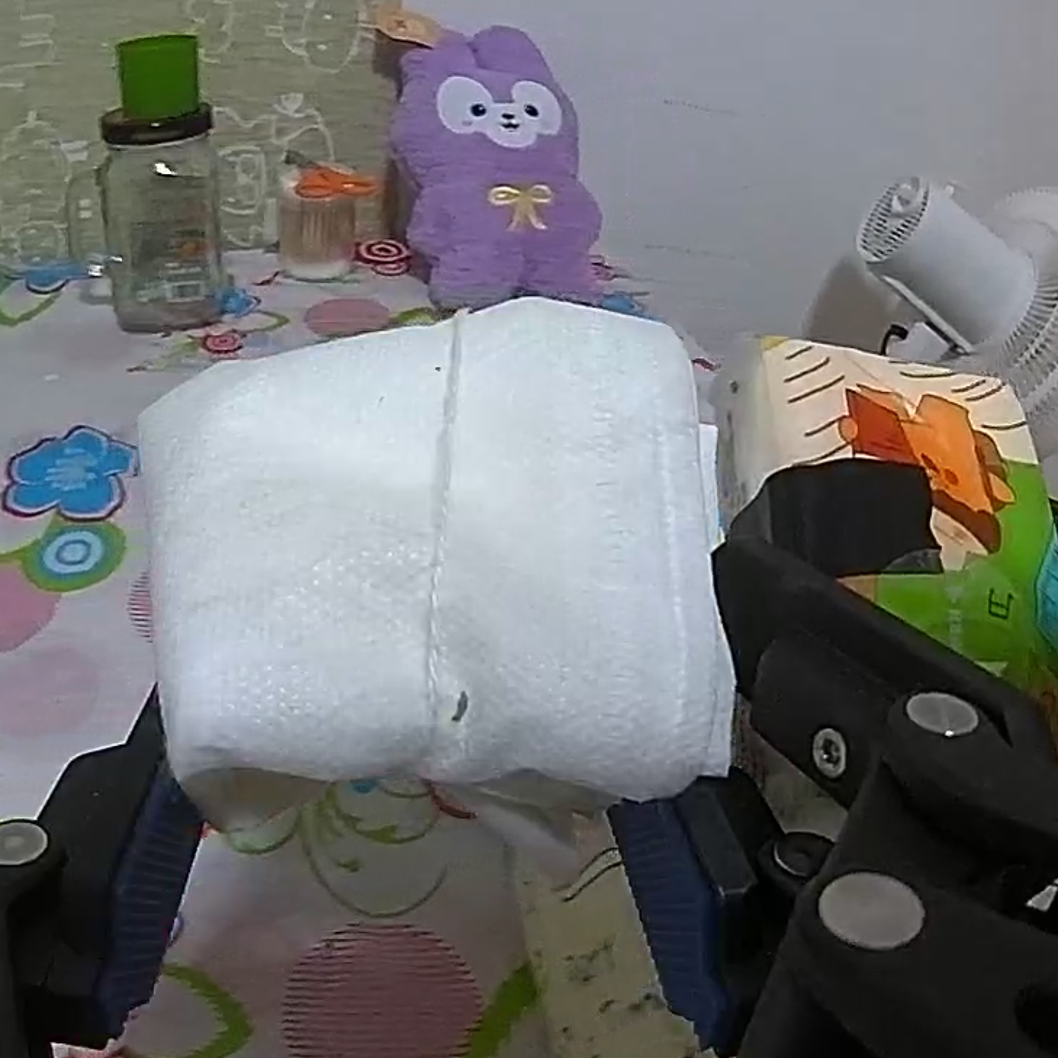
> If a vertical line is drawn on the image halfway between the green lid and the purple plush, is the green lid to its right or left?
left
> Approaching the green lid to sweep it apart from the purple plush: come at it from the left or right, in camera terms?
right
